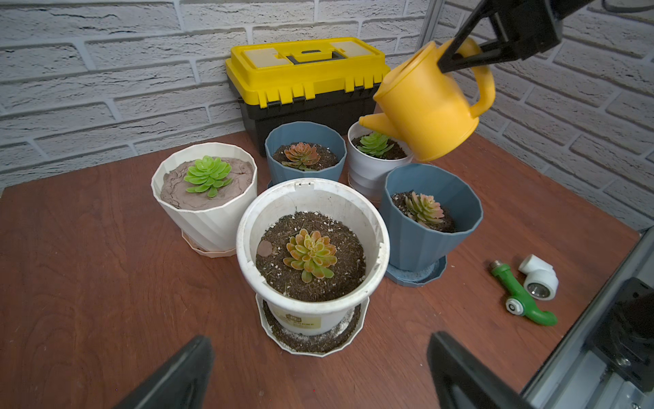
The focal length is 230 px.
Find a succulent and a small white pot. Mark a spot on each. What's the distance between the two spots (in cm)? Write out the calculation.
Succulent: pixel (312, 252), depth ≈ 26.4 cm
Small white pot: pixel (325, 196), depth ≈ 31.4 cm
Difference across the image ≈ 6.4 cm
Depth difference = 31.4 − 26.4 = 5.0 cm
Total distance = √(difference across the image² + depth difference²) = √(6.4² + 5.0²) = 8.1 cm
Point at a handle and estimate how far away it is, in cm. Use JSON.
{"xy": [468, 48], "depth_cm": 27.4}
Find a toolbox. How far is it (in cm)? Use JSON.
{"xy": [310, 80], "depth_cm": 47.9}
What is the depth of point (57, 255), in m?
0.363
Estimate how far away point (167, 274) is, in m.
0.356
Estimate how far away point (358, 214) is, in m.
0.298
